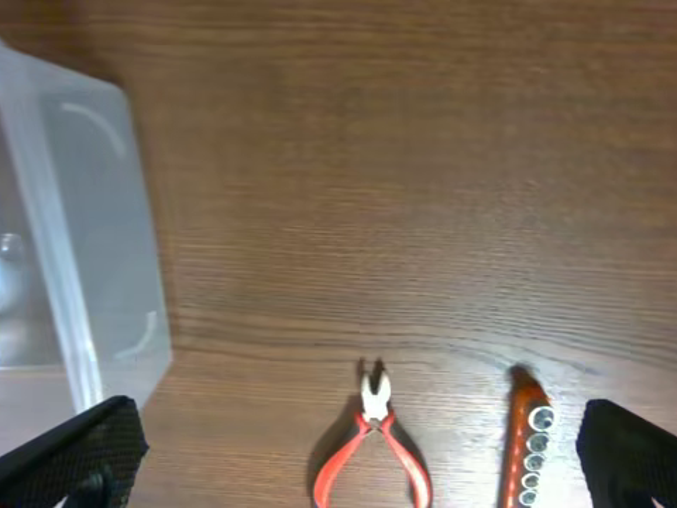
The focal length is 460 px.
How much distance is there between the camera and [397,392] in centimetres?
27.8

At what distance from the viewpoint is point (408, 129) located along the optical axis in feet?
0.779

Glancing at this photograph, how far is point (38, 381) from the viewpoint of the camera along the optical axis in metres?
0.291

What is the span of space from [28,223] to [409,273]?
0.218 metres

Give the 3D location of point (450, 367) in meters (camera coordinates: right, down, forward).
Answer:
(0.067, 0.068, 0.272)

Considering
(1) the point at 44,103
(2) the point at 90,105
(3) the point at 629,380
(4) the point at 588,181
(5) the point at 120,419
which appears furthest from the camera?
(3) the point at 629,380

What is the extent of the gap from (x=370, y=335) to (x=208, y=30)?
185 mm

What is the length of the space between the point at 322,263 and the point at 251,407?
10.4cm

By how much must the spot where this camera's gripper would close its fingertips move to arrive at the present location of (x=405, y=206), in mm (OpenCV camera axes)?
(33, -60, 153)

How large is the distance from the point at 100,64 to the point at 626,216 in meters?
0.290

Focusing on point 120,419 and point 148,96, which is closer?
point 120,419

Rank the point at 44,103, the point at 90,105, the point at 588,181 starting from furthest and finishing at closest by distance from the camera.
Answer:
the point at 588,181, the point at 90,105, the point at 44,103

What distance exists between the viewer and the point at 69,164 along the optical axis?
18.9 centimetres

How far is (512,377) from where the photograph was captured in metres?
0.271

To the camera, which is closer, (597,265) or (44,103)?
(44,103)

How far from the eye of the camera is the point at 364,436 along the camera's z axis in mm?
287

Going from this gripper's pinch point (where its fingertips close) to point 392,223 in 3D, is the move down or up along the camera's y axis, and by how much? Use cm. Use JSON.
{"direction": "up", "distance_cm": 5.1}

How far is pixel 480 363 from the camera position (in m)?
0.270

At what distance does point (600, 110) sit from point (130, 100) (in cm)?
24.4

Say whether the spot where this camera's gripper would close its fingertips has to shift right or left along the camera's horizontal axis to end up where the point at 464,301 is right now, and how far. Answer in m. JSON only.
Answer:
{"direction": "right", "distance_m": 0.069}

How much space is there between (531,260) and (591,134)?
0.238ft

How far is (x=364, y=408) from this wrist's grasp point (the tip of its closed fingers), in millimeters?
191

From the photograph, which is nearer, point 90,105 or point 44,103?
point 44,103

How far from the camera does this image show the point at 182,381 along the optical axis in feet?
0.939

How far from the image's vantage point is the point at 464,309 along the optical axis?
0.857 feet

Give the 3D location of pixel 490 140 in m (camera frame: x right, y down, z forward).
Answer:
(0.080, -0.059, 0.236)

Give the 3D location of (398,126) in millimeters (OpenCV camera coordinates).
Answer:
(32, -67, 237)
